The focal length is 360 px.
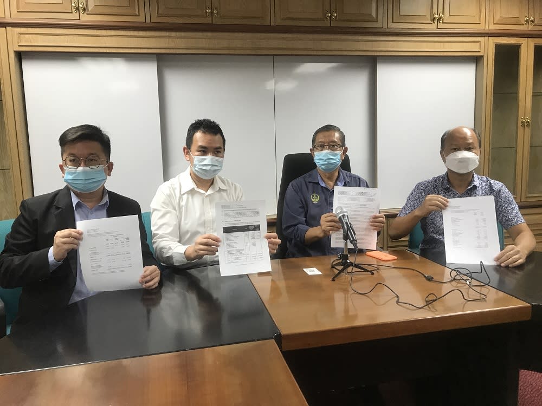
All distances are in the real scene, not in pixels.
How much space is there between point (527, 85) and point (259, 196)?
240 cm

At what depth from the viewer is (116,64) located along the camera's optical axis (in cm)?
253

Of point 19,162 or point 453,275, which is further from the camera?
point 19,162

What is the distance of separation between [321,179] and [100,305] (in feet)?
4.17

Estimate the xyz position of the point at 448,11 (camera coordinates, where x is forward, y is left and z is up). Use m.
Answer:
(2.85, -1.40, 1.51)

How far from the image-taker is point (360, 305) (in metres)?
1.12

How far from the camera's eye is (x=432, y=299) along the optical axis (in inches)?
45.0

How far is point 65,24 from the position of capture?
2.36m

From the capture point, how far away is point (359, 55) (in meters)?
2.78

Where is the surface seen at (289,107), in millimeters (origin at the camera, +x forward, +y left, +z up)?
(2893, -149, 760)

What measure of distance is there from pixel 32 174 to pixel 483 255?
272 cm

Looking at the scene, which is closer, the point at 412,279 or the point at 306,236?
the point at 412,279

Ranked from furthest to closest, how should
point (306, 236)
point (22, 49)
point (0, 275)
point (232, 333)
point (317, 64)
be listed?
1. point (317, 64)
2. point (22, 49)
3. point (306, 236)
4. point (0, 275)
5. point (232, 333)

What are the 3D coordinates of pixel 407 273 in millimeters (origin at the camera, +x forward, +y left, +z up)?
(1408, -530, -273)

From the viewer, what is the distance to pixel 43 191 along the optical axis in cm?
249

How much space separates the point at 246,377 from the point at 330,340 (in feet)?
0.96

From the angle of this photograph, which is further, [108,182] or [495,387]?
[108,182]

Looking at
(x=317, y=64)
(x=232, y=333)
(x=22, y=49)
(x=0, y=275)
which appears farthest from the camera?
(x=317, y=64)

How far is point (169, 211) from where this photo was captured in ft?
5.76

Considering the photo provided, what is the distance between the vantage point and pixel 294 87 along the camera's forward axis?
2879 mm

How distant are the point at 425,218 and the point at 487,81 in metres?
1.82

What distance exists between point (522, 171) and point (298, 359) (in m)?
2.85

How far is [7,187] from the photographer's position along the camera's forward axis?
263cm
